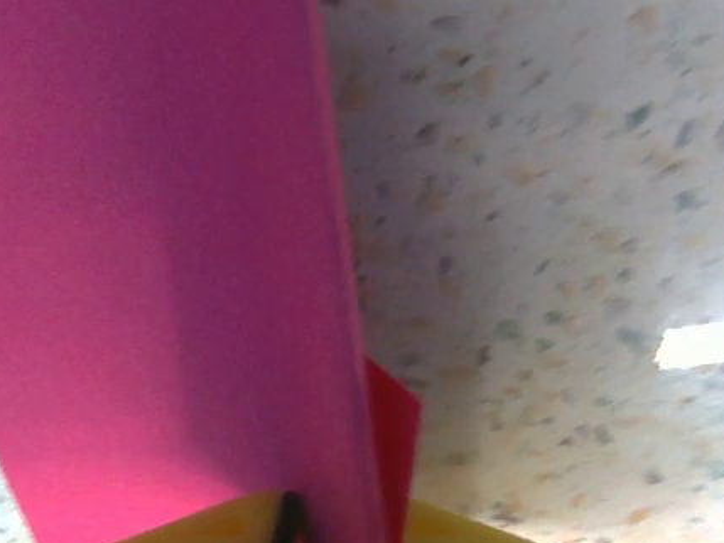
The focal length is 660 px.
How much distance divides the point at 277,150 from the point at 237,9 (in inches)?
0.68

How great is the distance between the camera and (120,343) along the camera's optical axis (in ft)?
0.322

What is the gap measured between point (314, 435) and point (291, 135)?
39mm

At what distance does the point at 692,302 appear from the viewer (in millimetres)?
82

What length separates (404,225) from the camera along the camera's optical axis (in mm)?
85

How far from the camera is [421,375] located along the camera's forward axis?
9.2 cm

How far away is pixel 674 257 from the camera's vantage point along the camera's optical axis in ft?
0.265

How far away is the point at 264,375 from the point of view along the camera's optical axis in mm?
94

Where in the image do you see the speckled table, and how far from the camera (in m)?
(589, 132), 0.077 m

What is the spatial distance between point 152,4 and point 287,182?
27 mm

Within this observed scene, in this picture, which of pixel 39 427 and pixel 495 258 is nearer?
pixel 495 258

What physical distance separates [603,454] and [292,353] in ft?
0.146

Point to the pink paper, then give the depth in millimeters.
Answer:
[117,182], 89 millimeters

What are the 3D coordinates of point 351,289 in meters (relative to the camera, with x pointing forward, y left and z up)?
(0.084, 0.001, -0.002)

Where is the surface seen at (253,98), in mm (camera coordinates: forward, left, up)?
(81, 13, 21)

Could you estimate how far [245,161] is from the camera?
3.31 inches

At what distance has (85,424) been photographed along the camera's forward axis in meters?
0.105

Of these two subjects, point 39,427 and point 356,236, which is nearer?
point 356,236

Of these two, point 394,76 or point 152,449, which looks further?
point 152,449
